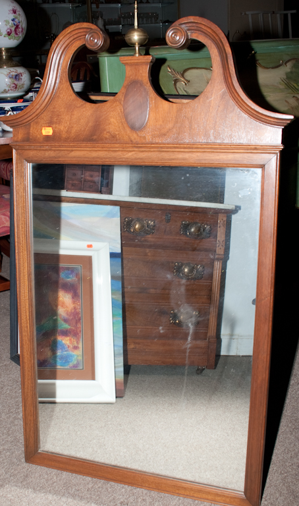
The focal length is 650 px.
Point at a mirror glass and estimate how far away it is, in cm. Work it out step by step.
Location: (147, 314)
Edge pixels: (134, 167), (158, 472)
Span in pixels = √((158 − 134)² + (472 − 167)²) = 306 px
Physical span ≈ 84.0 cm
Depth = focal length × physical span / span in pixels = 650 × 84.0 / 306 = 178.4 cm
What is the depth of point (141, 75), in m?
1.581
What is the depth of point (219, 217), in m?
1.676
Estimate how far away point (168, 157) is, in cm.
162.0
